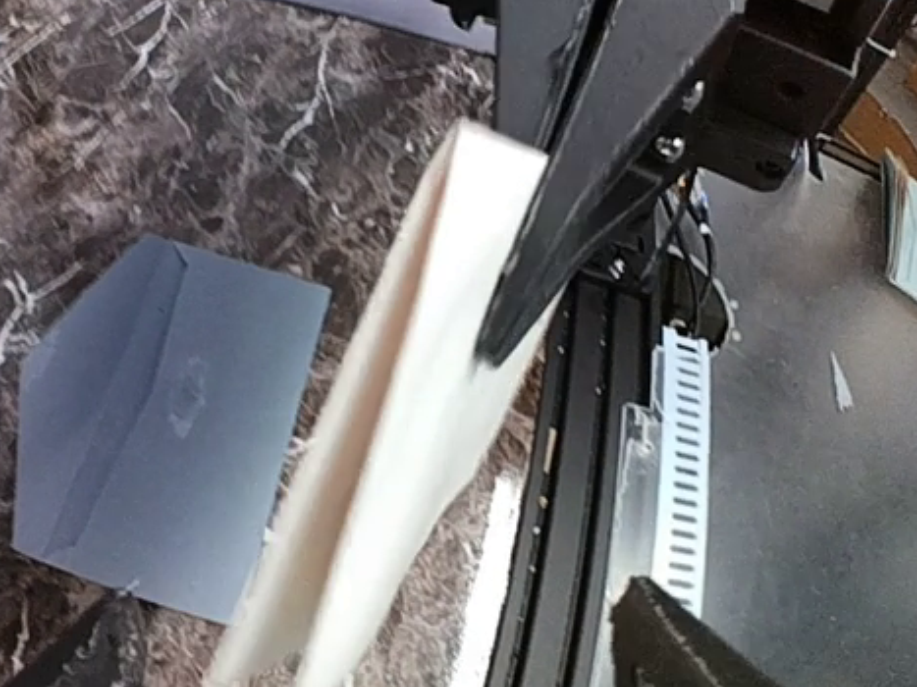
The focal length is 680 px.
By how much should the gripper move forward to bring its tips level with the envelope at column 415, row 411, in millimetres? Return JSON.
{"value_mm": 18}
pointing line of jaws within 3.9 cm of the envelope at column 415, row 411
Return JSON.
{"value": true}
